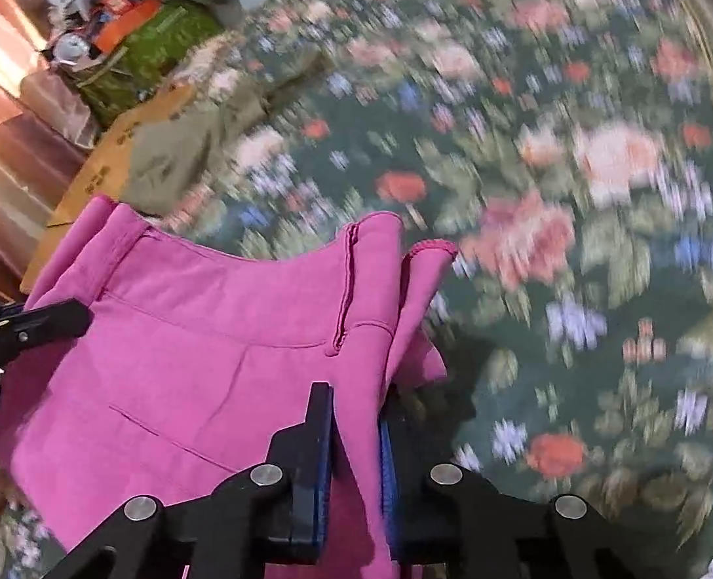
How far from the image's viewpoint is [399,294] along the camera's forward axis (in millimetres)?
133

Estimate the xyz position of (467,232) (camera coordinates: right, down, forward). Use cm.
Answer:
(6.1, -3.1, 21.7)

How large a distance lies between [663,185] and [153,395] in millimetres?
262

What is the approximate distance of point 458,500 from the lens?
0.223 ft

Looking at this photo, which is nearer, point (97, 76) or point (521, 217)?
point (521, 217)

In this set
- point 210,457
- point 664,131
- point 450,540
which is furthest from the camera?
point 664,131

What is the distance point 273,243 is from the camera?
0.245 m

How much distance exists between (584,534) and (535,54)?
350 mm

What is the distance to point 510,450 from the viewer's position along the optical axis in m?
0.142

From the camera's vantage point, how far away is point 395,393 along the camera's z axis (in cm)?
10.9

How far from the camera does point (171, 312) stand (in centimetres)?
17.9

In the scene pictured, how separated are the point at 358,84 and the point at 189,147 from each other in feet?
0.927

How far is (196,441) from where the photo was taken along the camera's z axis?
0.136 metres

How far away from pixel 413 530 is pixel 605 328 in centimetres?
13.4

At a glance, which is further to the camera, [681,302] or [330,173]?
[330,173]

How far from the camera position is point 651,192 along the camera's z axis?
161mm

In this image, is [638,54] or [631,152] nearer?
[631,152]

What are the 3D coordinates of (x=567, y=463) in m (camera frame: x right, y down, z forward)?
(0.081, 0.066, 0.128)

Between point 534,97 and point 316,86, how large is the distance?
174 mm

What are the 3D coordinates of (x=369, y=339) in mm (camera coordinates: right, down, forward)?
(4, 15, 117)

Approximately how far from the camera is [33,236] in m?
1.259

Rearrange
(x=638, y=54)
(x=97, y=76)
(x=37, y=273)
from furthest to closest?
1. (x=97, y=76)
2. (x=37, y=273)
3. (x=638, y=54)

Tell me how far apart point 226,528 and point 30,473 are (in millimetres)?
178
